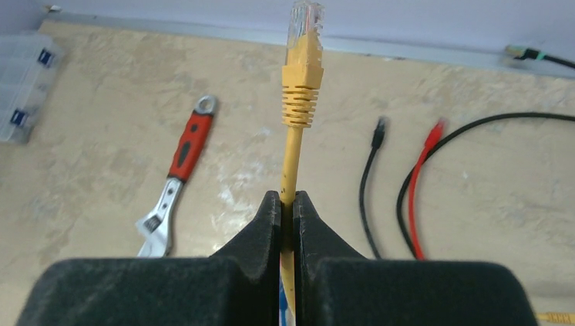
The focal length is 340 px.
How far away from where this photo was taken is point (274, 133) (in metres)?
0.467

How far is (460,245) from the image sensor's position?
0.363m

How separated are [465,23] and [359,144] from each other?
192mm

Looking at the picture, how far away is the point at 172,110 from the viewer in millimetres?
526

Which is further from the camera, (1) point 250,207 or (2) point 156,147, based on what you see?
(2) point 156,147

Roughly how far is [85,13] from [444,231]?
2.483 ft

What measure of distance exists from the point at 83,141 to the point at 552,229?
2.163 feet

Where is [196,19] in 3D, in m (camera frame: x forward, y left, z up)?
(0.568, 0.154, 0.244)

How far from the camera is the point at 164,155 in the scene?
50.2cm

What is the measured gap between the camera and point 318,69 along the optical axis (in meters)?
0.116

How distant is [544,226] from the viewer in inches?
13.68

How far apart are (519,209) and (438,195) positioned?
0.271 ft

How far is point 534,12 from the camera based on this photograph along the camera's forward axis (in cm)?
35.4

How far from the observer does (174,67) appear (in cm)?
55.3

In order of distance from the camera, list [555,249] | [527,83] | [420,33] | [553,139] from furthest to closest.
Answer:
[420,33] > [527,83] > [553,139] > [555,249]

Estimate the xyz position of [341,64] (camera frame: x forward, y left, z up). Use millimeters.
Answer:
(474, -77, 140)

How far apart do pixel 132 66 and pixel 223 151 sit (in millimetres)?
255

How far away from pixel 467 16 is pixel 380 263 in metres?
0.447

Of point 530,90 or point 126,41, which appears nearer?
point 530,90

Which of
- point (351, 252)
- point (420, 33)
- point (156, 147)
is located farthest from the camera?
point (156, 147)

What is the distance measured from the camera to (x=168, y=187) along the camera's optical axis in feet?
1.546

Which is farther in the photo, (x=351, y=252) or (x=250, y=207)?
(x=250, y=207)

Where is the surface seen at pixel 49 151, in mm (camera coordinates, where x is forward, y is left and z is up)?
(566, 403, 19)
